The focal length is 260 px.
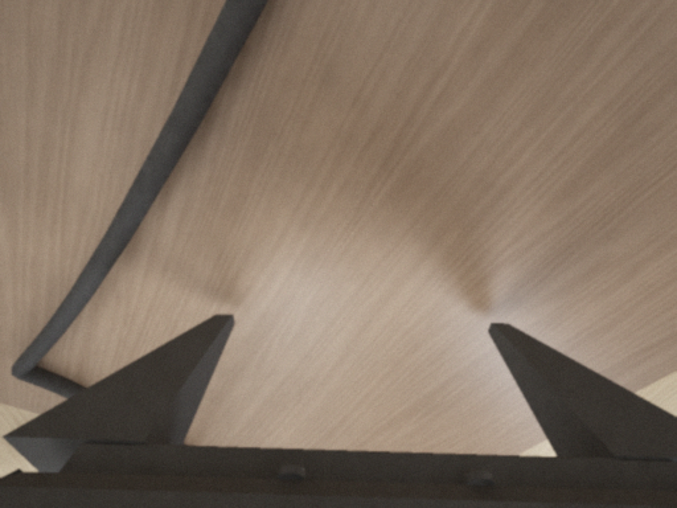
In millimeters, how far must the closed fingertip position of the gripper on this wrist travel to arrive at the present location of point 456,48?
85

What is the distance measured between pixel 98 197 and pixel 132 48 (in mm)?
45

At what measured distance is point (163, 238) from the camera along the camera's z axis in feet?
0.28

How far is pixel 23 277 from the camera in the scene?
0.310ft

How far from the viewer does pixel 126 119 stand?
7.0 cm

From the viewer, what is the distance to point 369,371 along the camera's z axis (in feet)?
0.38

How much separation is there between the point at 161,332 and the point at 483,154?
13.4cm

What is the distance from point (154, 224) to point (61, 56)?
45mm

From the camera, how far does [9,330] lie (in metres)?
0.11

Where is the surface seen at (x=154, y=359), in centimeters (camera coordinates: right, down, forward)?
(-5.2, 3.0, 7.2)

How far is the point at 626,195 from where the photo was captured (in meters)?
0.08

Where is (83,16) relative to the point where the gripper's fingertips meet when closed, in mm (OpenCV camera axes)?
(-68, -81, -36)

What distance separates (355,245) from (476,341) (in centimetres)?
6.7

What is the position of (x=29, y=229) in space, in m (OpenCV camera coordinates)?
(-0.103, -0.008, 0.085)

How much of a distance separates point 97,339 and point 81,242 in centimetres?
4.8

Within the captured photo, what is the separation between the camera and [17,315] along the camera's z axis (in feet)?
0.34

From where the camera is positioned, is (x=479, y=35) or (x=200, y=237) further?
(x=200, y=237)

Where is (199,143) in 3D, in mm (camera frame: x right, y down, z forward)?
(-39, -31, 72)

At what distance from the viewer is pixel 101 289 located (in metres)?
0.10

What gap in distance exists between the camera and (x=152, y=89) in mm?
66

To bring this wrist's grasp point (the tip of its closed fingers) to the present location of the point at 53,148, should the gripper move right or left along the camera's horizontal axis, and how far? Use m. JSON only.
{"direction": "left", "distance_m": 0.091}

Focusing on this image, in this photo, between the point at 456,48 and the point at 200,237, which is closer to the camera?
the point at 456,48
